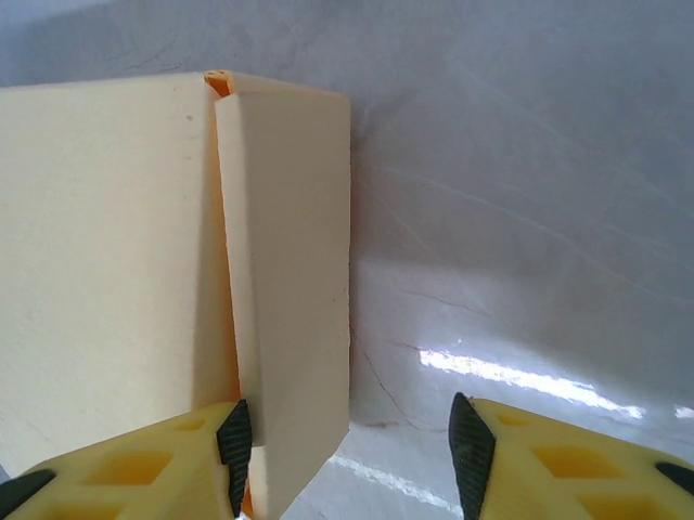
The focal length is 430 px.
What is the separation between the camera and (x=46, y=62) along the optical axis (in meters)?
0.175

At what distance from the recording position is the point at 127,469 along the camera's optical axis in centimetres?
7.0

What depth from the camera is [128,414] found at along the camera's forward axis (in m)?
0.106

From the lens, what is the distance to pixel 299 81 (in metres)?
0.118

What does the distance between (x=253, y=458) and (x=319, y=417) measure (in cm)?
2.4

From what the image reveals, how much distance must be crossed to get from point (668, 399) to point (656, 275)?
0.029m

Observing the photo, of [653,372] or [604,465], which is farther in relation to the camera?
[653,372]

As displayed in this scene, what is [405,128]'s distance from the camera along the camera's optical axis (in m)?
0.107

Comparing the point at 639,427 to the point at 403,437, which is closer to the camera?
the point at 639,427

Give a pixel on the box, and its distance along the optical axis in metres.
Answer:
(110, 249), 0.097 metres

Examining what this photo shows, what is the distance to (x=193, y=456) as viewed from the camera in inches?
2.59

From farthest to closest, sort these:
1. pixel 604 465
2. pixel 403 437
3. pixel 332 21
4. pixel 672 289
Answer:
pixel 403 437
pixel 332 21
pixel 672 289
pixel 604 465

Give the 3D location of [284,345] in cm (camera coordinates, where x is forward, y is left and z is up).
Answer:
(9.3, 1.3, -1.8)

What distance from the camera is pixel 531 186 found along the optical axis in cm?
9.6

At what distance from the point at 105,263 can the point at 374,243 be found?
0.068 meters

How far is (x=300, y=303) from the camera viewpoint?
9.7 centimetres

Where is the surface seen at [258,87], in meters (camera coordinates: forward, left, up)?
(0.079, 0.015, 0.032)

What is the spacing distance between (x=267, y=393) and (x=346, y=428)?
5.3 centimetres
